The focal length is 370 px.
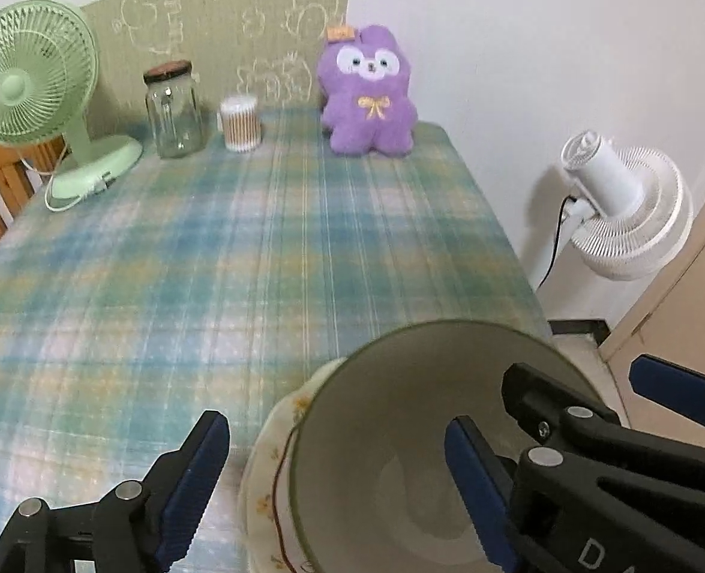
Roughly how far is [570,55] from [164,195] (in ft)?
2.38

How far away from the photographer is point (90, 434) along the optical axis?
0.21 metres

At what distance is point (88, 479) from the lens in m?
0.19

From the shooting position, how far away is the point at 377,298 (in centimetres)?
32.6

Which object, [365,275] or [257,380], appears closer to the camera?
[257,380]

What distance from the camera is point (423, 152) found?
526 mm

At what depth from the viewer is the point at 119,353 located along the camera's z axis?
0.874 feet

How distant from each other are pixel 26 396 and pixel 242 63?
56.0 centimetres

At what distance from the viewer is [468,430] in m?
0.10

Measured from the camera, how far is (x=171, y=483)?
7.0 cm

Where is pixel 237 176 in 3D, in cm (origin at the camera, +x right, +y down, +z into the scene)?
(-14.8, -14.6, 45.1)

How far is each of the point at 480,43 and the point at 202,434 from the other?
0.67 meters

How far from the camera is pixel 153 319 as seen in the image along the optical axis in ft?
0.96

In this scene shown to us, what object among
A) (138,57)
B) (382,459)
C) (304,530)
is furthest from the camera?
(138,57)

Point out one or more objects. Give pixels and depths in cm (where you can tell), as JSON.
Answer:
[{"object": "plaid tablecloth", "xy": [187, 273], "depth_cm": 33.1}, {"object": "green-rimmed bowl", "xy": [390, 494]}]

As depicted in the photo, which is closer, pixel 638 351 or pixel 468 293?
pixel 468 293

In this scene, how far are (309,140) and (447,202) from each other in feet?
0.76

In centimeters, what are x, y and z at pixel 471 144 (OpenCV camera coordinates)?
(23.4, -27.9, 65.9)
